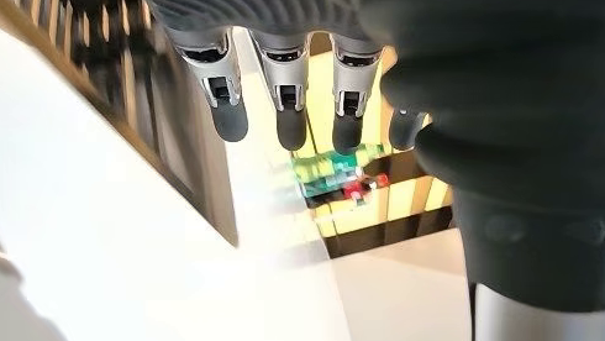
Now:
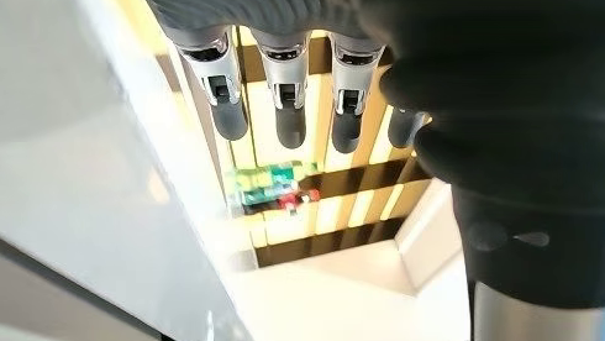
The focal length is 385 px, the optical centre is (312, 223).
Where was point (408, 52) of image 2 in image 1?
on the gripper
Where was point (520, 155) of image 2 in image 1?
on the gripper
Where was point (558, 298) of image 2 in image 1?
on the gripper
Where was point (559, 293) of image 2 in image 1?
on the gripper
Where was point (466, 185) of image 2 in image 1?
on the gripper
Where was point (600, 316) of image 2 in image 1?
on the gripper
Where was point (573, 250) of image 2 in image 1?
on the gripper
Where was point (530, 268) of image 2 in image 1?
on the gripper
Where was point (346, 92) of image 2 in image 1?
on the gripper
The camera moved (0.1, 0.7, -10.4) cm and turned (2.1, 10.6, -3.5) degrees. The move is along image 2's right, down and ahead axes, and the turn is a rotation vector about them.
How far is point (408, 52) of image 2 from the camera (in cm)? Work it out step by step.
In image 1: it moves with the camera, so can't triangulate
Estimated depth ≈ 6.2 cm
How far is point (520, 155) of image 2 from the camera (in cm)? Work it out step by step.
In image 1: it moves with the camera, so can't triangulate
Estimated depth ≈ 5.8 cm
